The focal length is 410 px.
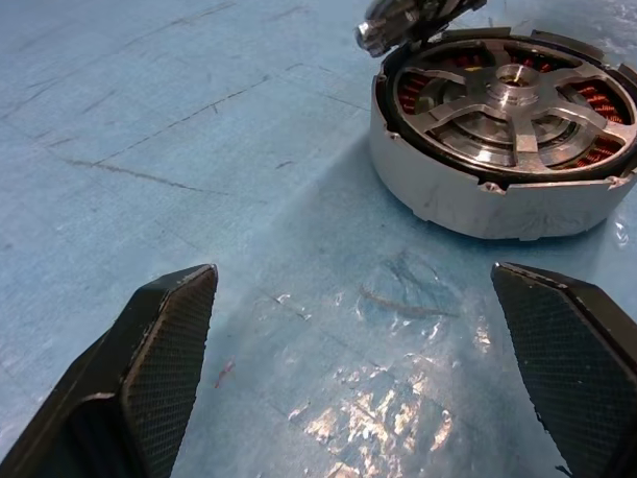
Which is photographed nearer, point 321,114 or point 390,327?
point 390,327

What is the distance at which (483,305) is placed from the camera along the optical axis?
0.419 ft

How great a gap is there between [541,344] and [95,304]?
0.13 metres

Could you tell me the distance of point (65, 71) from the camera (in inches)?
8.71

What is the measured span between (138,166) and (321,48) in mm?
123

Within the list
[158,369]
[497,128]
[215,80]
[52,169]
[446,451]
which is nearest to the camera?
[158,369]

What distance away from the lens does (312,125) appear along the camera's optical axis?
0.611 feet

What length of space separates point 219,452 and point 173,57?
20.6 cm

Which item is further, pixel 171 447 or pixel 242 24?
pixel 242 24

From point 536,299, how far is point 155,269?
4.51 inches

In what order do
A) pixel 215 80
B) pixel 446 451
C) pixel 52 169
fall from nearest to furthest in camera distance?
pixel 446 451, pixel 52 169, pixel 215 80

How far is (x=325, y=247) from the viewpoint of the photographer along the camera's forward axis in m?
0.14

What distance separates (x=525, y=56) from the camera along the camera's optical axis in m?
0.15

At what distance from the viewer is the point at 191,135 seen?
184 millimetres

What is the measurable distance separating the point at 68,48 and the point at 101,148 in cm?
10.6

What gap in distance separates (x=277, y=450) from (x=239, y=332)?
36 mm

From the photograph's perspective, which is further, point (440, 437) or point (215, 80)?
point (215, 80)

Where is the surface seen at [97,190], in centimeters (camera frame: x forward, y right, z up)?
(16.4, -8.9, 1.9)

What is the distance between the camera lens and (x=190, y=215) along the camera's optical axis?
0.15m

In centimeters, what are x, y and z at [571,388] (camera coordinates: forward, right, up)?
(7.2, 4.5, -2.7)

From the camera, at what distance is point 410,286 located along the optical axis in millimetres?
133

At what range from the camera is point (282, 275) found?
0.14m

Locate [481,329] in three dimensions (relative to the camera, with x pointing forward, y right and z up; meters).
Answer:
(0.123, 0.049, -0.027)
